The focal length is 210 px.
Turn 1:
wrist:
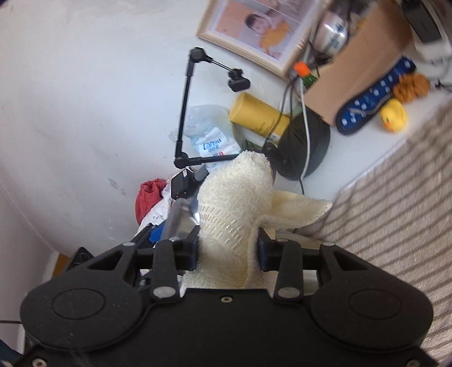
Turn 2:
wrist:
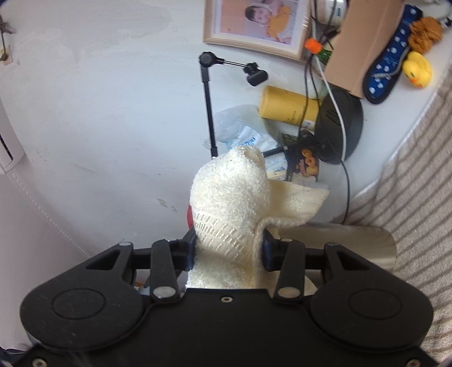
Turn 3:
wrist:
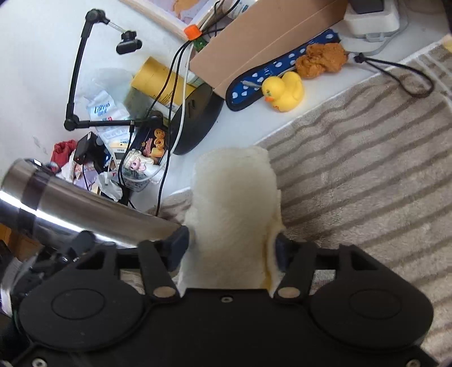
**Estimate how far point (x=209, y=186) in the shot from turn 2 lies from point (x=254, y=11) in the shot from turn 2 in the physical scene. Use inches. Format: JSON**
{"estimate_in": 16.6}

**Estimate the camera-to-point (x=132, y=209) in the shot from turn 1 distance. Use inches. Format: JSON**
{"estimate_in": 42.3}

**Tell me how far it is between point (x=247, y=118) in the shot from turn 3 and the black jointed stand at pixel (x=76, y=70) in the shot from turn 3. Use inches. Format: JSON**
{"estimate_in": 13.0}

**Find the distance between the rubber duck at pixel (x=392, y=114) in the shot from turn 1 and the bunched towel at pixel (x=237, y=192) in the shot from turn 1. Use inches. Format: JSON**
{"estimate_in": 10.1}

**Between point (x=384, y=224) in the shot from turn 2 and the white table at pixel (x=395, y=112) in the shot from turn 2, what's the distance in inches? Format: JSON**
{"estimate_in": 6.5}

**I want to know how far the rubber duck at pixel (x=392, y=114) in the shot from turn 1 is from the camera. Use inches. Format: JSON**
{"estimate_in": 8.3}

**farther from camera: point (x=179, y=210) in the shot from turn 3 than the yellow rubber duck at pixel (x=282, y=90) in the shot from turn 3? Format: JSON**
{"estimate": true}

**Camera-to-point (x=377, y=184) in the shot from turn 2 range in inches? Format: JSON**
{"estimate_in": 10.0}

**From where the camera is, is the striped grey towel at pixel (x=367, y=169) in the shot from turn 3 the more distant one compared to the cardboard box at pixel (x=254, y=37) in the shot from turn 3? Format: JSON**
{"estimate": false}

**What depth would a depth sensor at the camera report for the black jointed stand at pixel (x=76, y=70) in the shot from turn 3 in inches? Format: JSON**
{"estimate_in": 10.8}

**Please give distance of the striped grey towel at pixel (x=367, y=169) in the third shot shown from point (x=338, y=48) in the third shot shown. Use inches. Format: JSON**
{"estimate_in": 5.4}

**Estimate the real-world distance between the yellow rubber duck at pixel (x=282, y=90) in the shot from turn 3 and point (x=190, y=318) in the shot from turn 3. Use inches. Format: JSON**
{"estimate_in": 8.4}

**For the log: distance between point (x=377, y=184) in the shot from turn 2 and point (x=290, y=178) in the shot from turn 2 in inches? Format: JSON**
{"estimate_in": 7.6}

